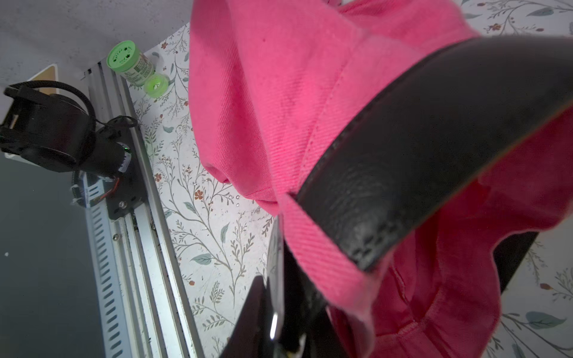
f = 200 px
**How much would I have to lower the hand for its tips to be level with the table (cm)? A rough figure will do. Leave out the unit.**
18

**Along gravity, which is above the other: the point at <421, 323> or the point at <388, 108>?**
point at <388, 108>

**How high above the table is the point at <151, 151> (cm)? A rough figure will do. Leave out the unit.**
0

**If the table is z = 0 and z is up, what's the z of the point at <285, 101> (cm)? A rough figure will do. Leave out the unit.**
22

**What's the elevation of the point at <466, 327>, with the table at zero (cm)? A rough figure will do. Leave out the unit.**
3

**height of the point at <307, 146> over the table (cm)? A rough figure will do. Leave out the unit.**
22

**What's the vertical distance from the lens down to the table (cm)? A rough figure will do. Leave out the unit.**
29

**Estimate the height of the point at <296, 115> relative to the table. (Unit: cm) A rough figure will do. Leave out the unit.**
22

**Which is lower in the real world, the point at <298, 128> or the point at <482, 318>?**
point at <482, 318>

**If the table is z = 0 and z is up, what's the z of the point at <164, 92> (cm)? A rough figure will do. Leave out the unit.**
0

